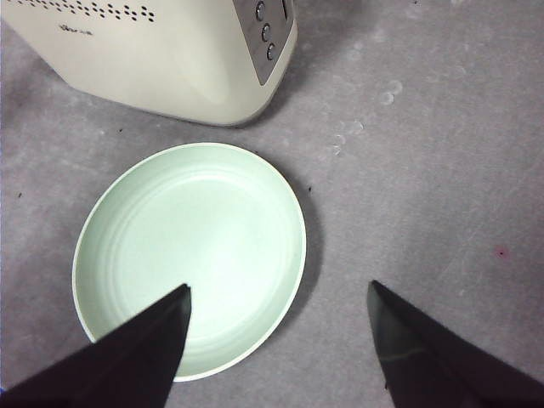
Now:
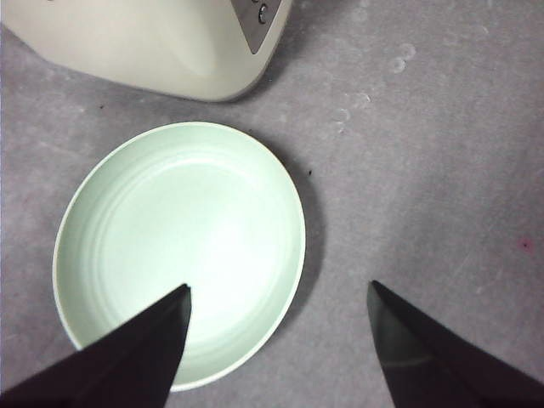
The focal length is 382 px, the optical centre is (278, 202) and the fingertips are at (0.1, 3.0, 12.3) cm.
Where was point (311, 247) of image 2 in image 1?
[311, 254]
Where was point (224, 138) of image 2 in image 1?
[234, 157]
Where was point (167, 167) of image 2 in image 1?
[180, 183]
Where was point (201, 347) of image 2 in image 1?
[205, 344]
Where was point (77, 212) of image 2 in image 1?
[96, 223]
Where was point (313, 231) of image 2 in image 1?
[312, 240]
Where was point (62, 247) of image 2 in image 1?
[81, 254]
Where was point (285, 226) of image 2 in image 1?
[287, 235]
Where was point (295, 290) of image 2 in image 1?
[295, 292]
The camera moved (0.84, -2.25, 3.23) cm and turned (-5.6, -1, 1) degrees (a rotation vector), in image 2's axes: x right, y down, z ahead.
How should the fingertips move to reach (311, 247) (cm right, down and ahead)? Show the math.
Match in image 1: (311, 254)
Lens distortion: small
Without the rotation = (311, 254) rotated by (5.6, 1, -1) degrees = (318, 216)
Disparity in y = 216 - 247 = -31 px
Pixels from centre = 216 - 202 = 14 px
Depth = (focal length · move down - pixels from centre · move ahead) / disparity = (382 · (-2.25) - 14 · 3.23) / (-31) = (-859.5 - 45.22) / (-31) = -904.72 / (-31) = 29.2 cm
Right of the camera = (x - centre x) · depth / focal length = (311 - 278) · 29.2 / 382 = 2.5 cm
Down from the camera = (y - centre y) · depth / focal length = (247 - 202) · 29.2 / 382 = 3.4 cm
Offset = (right, down, depth) - fingertips = (2.5, 3.4, 29.2) - (0.1, 3.0, 12.3) = (2.4, 0.4, 16.9) cm
If I closed now, would that point be between the fingertips? no
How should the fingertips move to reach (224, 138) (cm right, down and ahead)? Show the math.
Match in image 1: (234, 157)
Lens distortion: small
Without the rotation = (234, 157) rotated by (5.6, 1, -1) degrees = (239, 119)
Disparity in y = 119 - 138 = -19 px
Pixels from centre = 119 - 202 = -83 px
Depth = (focal length · move down - pixels from centre · move ahead) / disparity = (382 · (-2.25) - (-83) · 3.23) / (-19) = (-859.5 - (-268.09)) / (-19) = -591.41 / (-19) = 31.1 cm
Right of the camera = (x - centre x) · depth / focal length = (224 - 278) · 31.1 / 382 = -4.4 cm
Down from the camera = (y - centre y) · depth / focal length = (138 - 202) · 31.1 / 382 = -5.2 cm
Offset = (right, down, depth) - fingertips = (-4.4, -5.2, 31.1) - (0.1, 3.0, 12.3) = (-4.5, -8.2, 18.8) cm
If I closed now, would that point be between the fingertips? no
